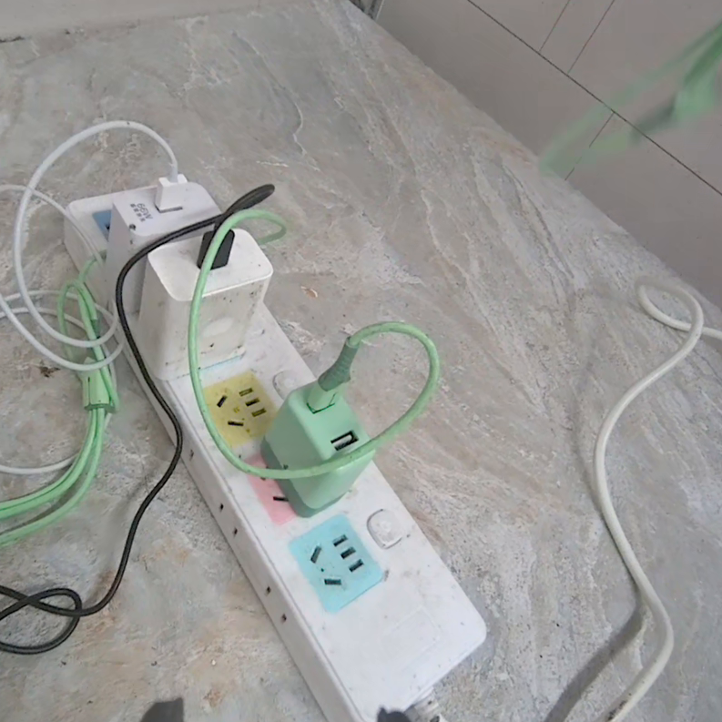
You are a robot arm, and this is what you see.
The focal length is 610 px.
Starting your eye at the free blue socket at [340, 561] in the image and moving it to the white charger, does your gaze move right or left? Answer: left
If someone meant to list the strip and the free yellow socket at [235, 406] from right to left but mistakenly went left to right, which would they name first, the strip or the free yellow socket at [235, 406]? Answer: the free yellow socket
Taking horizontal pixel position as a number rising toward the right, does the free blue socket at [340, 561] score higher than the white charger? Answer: yes
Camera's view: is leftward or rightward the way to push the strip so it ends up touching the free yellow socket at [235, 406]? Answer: leftward
